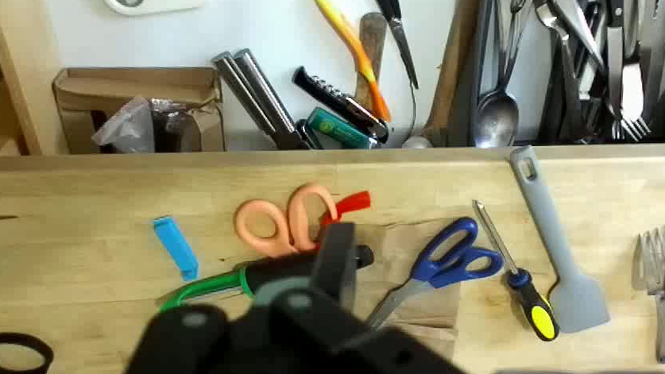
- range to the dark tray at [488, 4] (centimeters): 57.4
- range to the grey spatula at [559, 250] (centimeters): 53.0
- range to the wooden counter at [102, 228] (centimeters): 49.9
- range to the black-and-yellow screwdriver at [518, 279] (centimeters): 54.6
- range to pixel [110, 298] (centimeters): 54.4
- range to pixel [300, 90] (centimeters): 64.3
